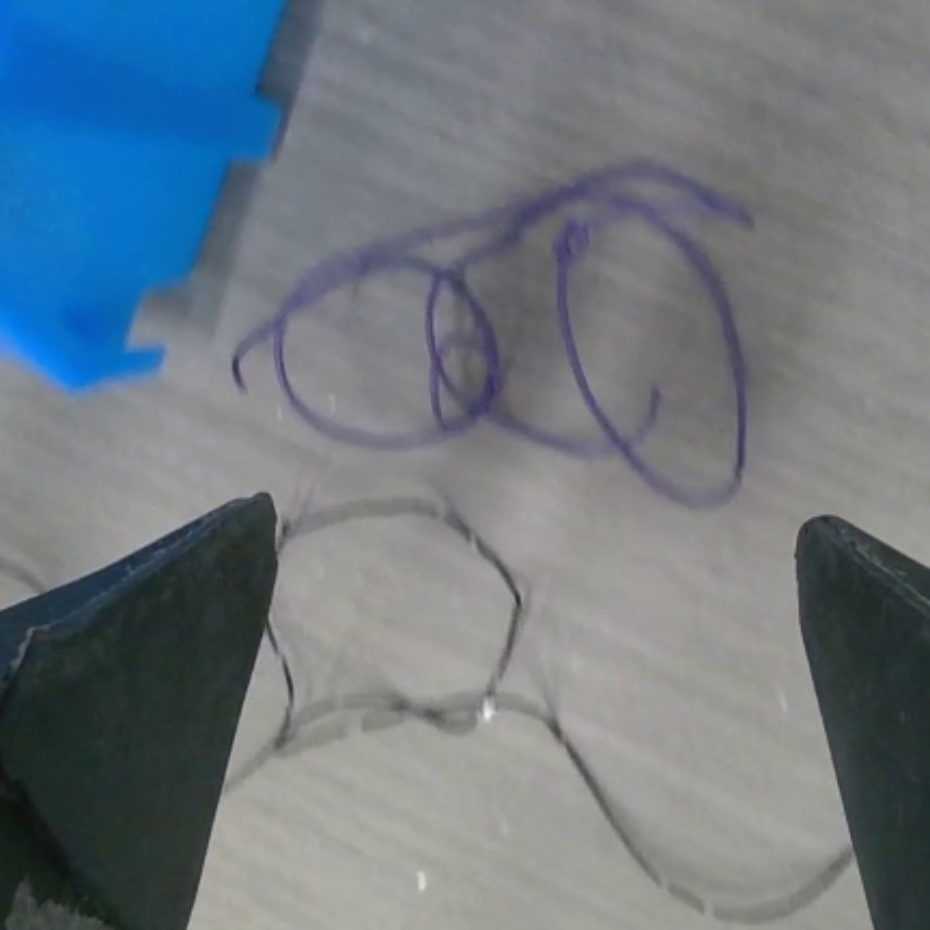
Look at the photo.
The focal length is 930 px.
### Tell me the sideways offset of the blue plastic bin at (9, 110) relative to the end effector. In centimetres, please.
8.9 left

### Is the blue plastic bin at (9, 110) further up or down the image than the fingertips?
up

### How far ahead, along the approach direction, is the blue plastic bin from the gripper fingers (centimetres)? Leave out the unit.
5.9

